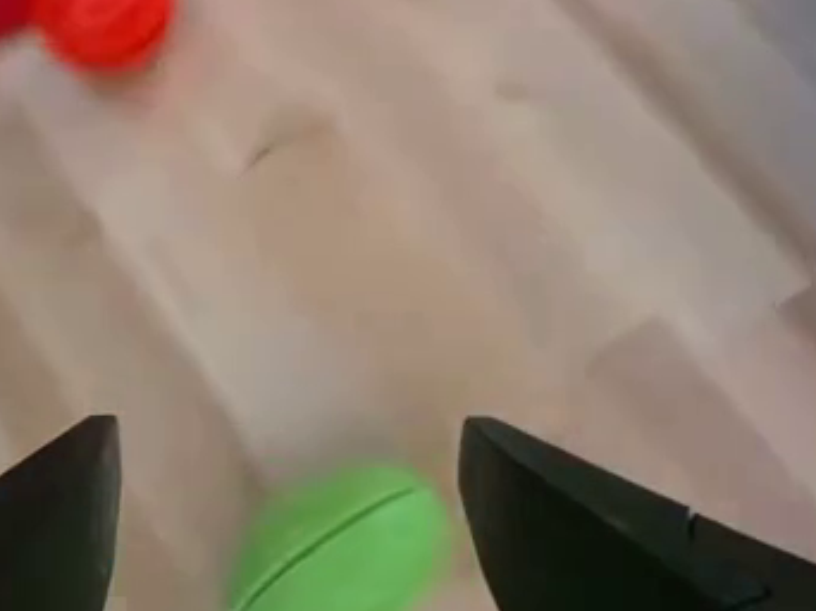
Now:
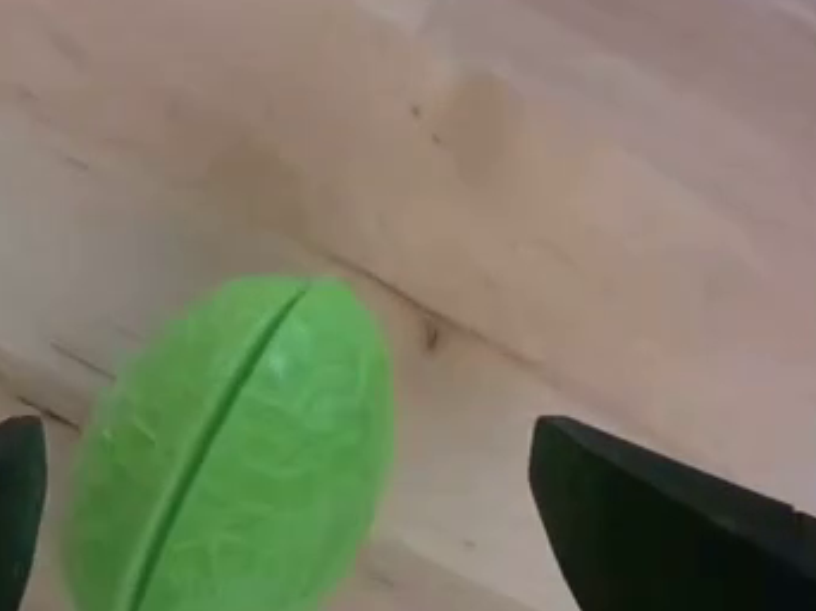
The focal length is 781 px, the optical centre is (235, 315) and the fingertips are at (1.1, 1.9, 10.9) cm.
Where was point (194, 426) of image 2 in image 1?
[323, 528]
